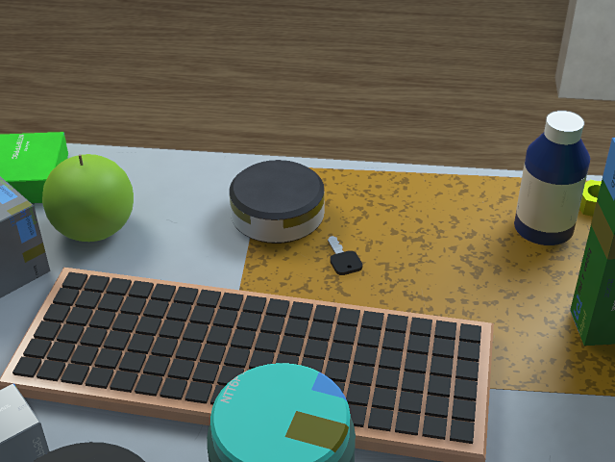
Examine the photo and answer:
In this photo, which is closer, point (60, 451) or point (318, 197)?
point (60, 451)

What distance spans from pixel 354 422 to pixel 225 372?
104 millimetres

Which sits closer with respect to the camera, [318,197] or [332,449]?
[332,449]

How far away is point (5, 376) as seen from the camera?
69.7 centimetres

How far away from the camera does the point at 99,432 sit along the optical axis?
67.6 centimetres

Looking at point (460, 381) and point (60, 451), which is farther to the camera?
point (460, 381)

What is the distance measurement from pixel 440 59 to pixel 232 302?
1983 millimetres

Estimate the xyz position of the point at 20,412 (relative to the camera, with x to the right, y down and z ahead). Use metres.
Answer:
(-0.197, 0.124, 0.645)

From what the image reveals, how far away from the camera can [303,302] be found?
749 millimetres

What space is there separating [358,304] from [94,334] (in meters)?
0.212

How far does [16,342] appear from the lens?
74.3 cm

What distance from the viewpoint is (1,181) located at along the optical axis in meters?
0.782

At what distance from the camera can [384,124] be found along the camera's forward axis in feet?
7.768

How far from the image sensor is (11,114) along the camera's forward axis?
2419mm

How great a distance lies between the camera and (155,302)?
751mm

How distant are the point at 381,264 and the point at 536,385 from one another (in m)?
0.173

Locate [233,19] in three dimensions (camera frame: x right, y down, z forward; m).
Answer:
(-0.222, -0.628, 2.796)
